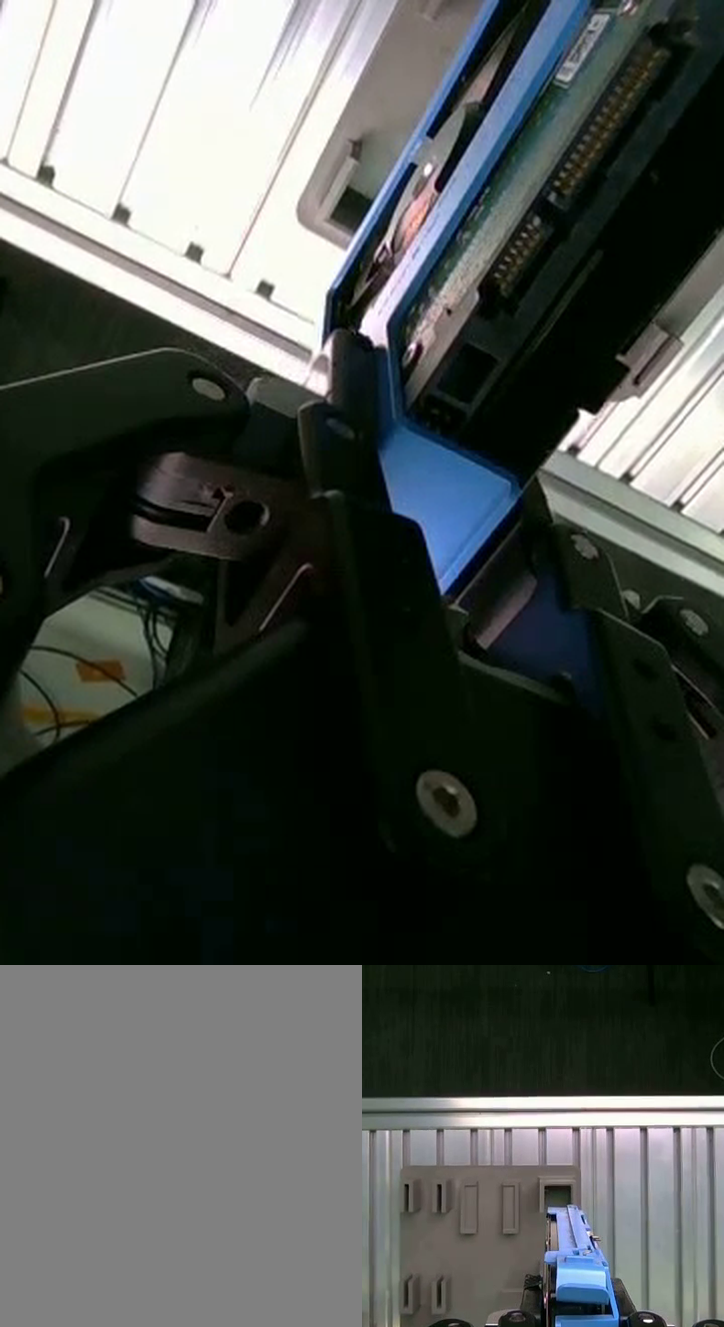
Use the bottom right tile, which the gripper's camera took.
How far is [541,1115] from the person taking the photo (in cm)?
42.6

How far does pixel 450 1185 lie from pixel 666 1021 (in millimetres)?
1105

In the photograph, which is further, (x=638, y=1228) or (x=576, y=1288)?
(x=638, y=1228)

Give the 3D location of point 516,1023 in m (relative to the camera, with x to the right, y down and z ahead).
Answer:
(-0.092, -0.420, 1.241)

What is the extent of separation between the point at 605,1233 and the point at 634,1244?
0.038 metres

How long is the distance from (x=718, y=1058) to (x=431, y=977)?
1040mm

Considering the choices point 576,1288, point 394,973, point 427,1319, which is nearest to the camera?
point 576,1288

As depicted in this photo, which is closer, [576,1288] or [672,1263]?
[576,1288]

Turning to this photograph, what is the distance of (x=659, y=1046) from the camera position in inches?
49.10

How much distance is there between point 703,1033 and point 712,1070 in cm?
13.7

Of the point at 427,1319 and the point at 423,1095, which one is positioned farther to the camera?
the point at 423,1095

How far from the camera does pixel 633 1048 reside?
124.6cm

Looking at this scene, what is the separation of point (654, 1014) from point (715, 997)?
0.758 ft

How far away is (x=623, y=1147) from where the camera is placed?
16.77 inches

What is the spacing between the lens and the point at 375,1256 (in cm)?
42.7

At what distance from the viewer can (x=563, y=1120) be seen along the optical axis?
0.426m

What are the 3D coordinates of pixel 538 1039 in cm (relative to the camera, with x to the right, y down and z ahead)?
(-1.6, -36.7, 124.2)

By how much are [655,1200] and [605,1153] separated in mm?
82

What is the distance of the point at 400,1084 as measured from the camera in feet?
4.096

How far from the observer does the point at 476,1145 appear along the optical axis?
0.426m

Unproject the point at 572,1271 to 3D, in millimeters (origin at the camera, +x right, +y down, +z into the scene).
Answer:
(10, 43, 125)

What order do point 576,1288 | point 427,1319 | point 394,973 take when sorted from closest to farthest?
point 576,1288, point 427,1319, point 394,973

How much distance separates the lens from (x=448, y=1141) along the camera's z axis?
1.398 feet
